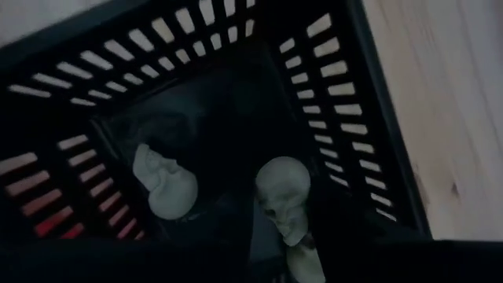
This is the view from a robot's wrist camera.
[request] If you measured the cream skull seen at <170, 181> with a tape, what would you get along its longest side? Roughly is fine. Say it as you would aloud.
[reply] Three centimetres.
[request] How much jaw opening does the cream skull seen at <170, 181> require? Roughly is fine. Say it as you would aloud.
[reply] Two centimetres.
